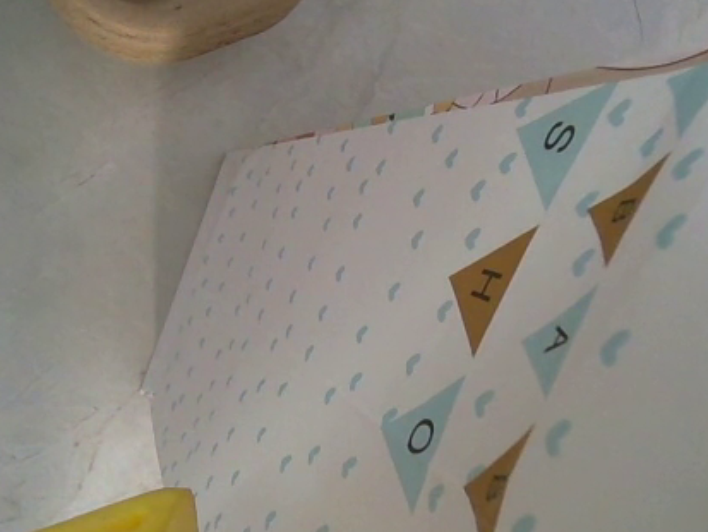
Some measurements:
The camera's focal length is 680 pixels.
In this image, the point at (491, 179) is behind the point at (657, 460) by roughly 5 cm.
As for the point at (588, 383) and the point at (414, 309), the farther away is the point at (414, 309).
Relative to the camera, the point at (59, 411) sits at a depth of 27 cm.
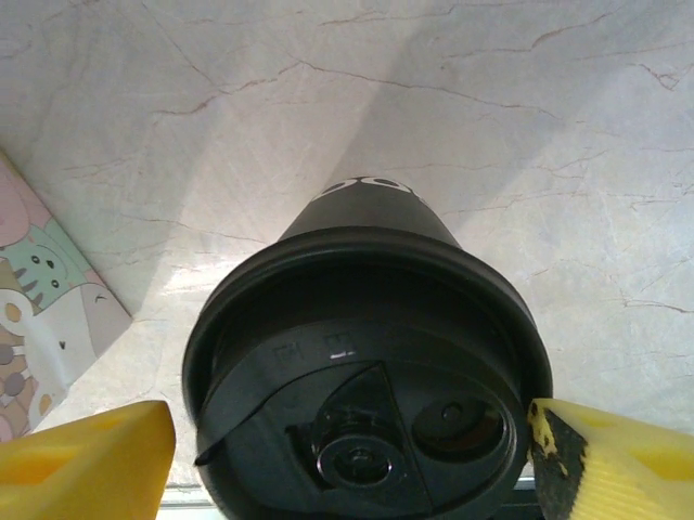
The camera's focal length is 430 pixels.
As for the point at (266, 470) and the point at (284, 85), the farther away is the point at (284, 85).
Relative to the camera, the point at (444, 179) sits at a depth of 19 cm.
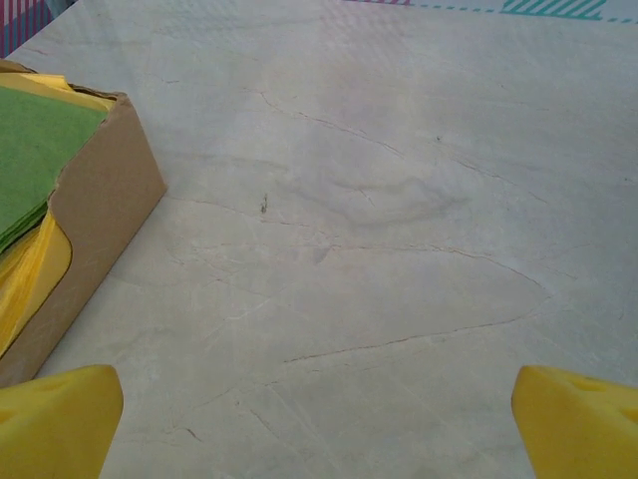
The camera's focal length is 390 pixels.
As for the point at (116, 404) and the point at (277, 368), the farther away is the point at (277, 368).
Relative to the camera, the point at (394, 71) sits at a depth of 28 cm.
